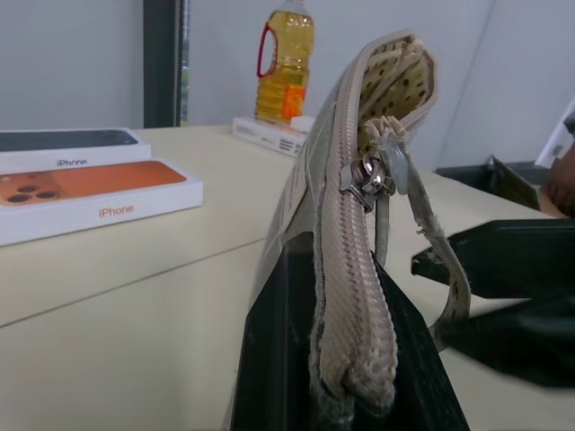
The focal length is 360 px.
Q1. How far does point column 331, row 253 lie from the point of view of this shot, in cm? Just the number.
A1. 6.5

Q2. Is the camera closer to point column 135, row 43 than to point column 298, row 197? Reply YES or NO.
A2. NO

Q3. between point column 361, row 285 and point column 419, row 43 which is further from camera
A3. point column 419, row 43

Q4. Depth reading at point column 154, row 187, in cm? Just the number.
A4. 32.8

